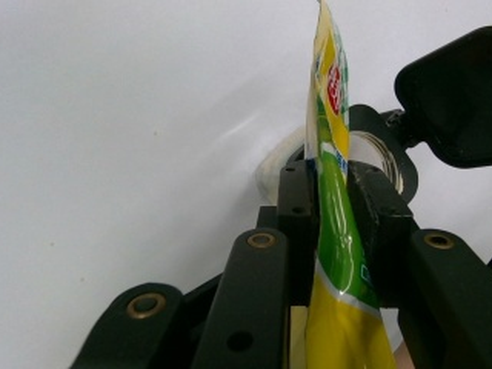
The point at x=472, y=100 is 12.9 cm above the table.
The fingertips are 15.5 cm off the table.
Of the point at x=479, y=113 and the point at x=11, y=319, the point at x=11, y=319 is lower.
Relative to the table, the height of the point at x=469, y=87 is 13.1 cm.
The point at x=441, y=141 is 9.9 cm above the table.
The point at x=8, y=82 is 0.0 cm above the table.
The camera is 25.5 cm above the table.
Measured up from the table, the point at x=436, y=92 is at 11.3 cm.
